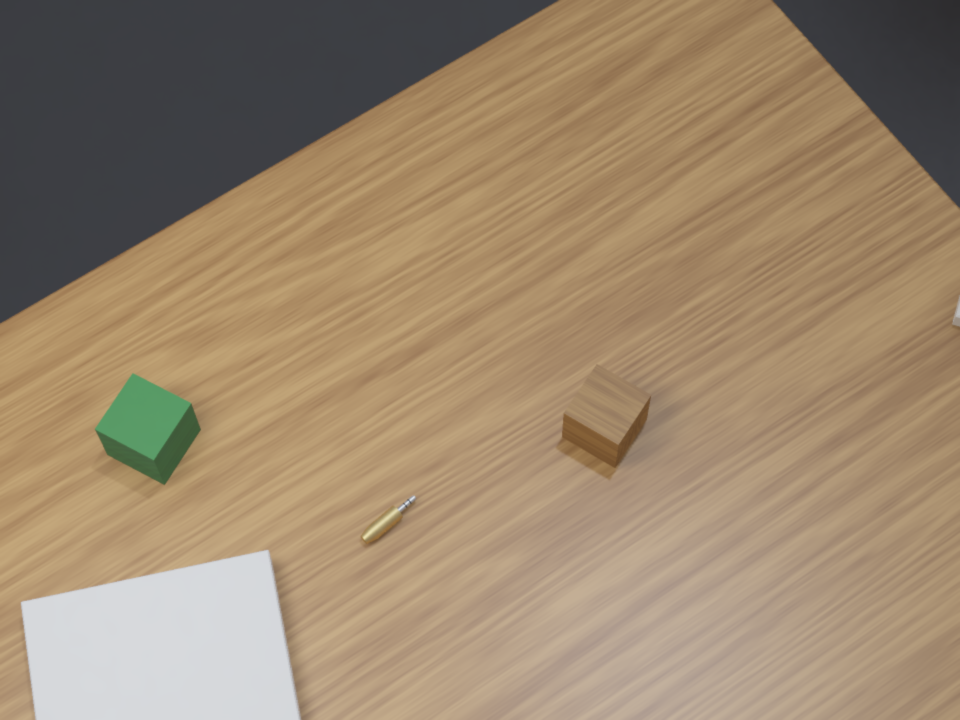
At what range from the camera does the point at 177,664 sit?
1122 mm

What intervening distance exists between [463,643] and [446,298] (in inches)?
8.97

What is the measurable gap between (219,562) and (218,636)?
0.148 feet

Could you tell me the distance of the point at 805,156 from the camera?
128.2 cm

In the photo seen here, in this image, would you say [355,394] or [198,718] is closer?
[198,718]

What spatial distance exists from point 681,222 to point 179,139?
954 mm

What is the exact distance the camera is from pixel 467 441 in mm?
1200

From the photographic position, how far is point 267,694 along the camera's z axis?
43.86 inches

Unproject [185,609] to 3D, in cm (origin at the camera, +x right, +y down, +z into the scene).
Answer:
(-17.2, 14.6, 113.6)

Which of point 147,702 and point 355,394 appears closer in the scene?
point 147,702

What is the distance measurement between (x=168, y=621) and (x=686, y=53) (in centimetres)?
51.7

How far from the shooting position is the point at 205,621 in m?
1.133

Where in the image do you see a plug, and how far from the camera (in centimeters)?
(385, 521), 116.9 centimeters

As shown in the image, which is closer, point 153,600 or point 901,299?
point 153,600

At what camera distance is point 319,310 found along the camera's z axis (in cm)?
123.9

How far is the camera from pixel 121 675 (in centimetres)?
112.0

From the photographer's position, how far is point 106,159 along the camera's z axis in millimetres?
2078

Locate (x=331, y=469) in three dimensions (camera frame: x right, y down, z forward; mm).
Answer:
(-91, 67, 1193)
